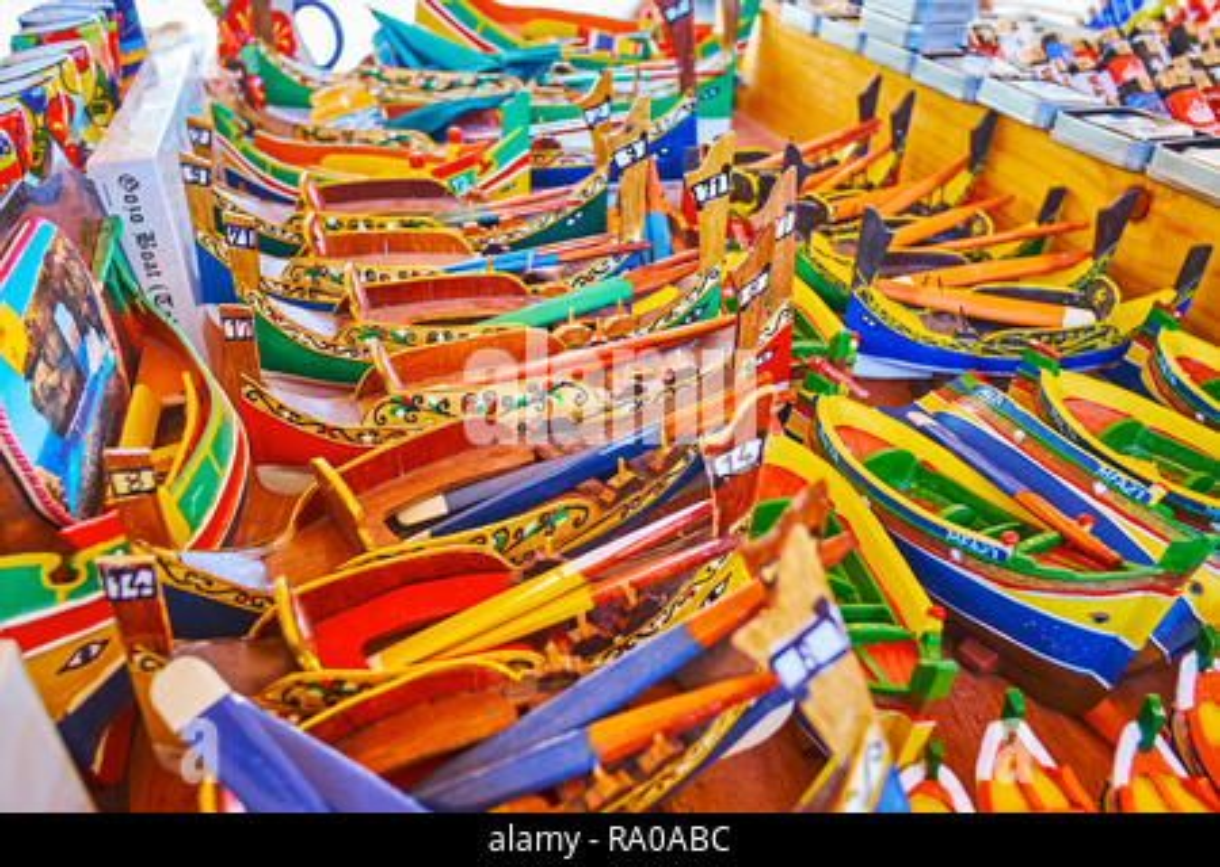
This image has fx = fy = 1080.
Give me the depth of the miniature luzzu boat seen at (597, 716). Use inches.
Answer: 12.8 in.
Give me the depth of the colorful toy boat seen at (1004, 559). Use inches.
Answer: 16.5 in.
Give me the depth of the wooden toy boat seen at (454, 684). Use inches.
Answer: 13.7 in.
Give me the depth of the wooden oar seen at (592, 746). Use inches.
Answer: 12.4 in.
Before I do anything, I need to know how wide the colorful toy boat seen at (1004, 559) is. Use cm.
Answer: 5.7 cm.
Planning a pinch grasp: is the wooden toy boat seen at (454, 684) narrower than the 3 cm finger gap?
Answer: No.
